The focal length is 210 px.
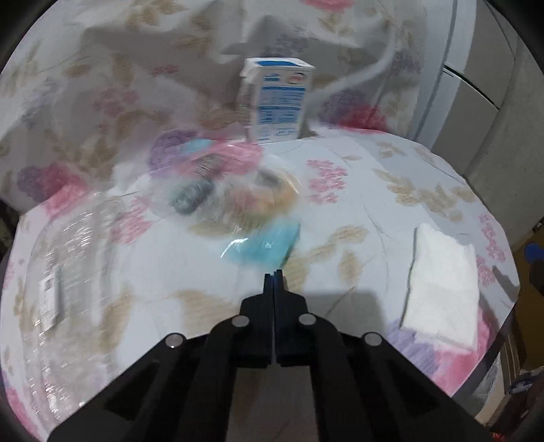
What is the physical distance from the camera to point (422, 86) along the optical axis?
0.306 meters

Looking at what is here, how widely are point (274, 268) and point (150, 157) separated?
21.6 cm

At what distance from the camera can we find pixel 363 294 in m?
0.128

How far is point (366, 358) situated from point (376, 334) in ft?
0.040

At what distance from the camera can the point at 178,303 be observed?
116 mm

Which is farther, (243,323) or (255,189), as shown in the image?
(255,189)

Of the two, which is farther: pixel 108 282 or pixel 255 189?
pixel 255 189

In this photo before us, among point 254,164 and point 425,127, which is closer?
point 254,164

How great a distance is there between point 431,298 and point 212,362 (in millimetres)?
160

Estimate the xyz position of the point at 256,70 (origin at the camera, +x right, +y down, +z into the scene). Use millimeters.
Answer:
(-14, -156, 163)

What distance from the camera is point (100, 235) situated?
0.484 feet

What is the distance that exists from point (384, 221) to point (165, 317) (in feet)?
0.613

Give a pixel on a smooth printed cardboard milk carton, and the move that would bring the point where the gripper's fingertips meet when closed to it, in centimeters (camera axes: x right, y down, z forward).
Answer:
(277, 101), offset (0.7, -17.8, 7.4)

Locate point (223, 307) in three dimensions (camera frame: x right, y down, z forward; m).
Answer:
(-0.029, 0.047, 0.117)

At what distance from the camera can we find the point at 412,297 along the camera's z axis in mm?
125

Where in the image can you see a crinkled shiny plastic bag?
[68, 272]

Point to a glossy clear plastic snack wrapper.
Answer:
[235,201]

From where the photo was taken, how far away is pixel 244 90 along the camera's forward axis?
7.37 inches

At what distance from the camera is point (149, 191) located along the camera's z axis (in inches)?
7.66

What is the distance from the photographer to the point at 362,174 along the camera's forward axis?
0.690 ft
